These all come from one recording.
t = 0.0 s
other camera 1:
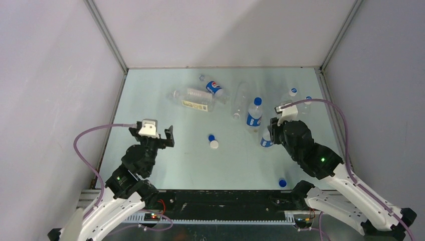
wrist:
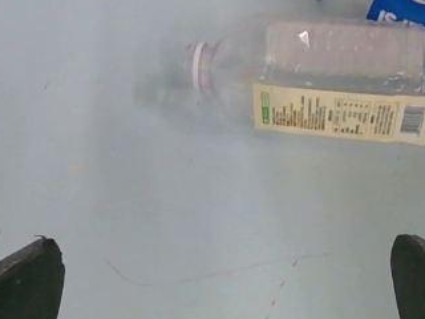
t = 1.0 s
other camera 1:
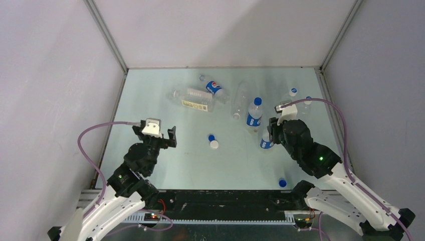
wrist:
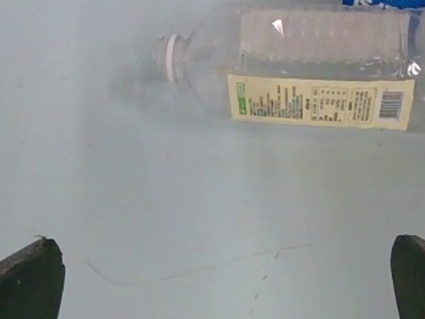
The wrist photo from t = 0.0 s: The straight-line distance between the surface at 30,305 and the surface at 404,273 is 8.7 cm.
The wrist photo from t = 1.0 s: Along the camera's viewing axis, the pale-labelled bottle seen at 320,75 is 42.1 cm out.
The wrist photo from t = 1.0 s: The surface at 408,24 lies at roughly 45.5 cm from the camera.
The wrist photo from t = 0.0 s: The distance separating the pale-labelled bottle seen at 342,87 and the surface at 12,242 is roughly 27.8 cm.
